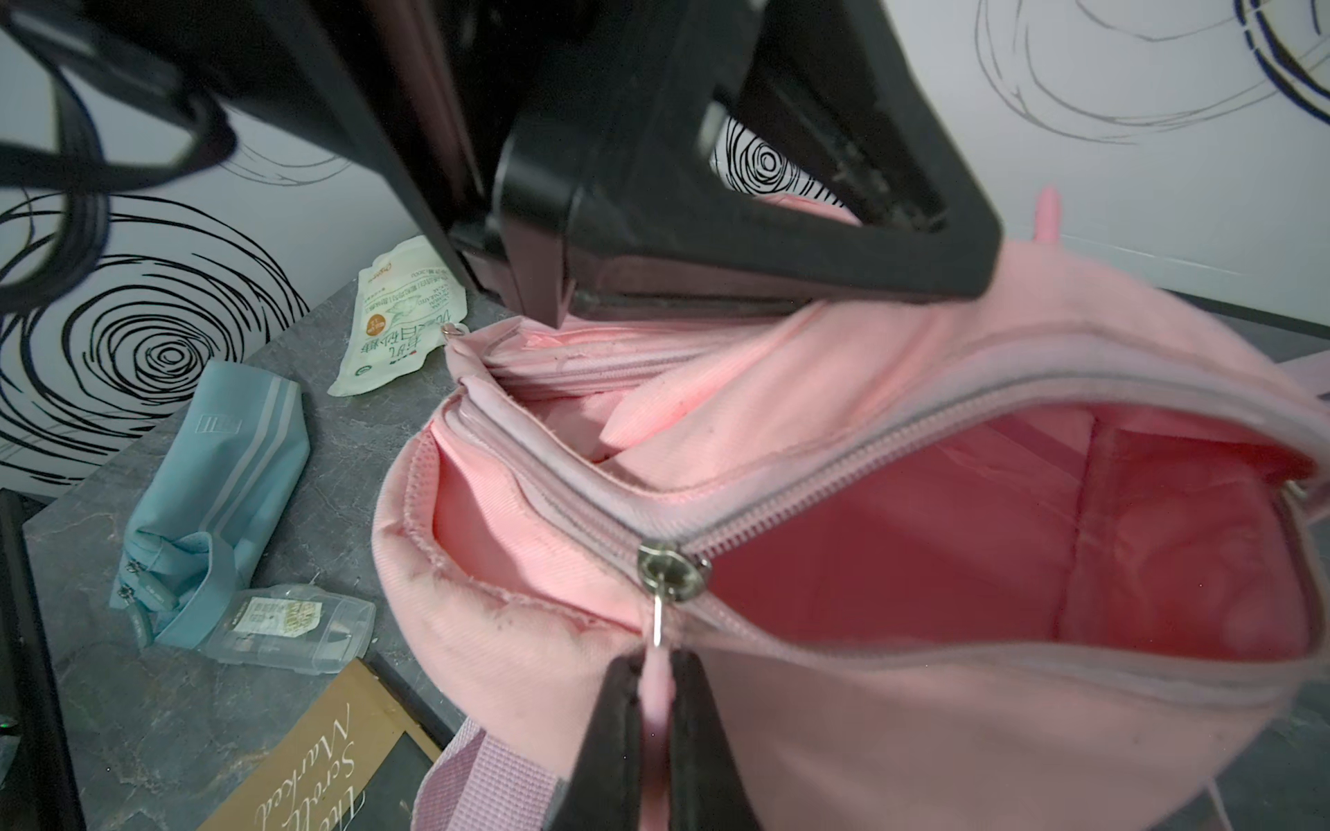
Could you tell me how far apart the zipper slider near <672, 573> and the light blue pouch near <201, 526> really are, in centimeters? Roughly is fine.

About 42 cm

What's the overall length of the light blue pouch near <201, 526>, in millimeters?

About 233 mm

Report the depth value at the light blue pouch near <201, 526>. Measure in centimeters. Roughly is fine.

About 34 cm

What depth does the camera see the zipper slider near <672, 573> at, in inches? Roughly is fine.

About 3 in

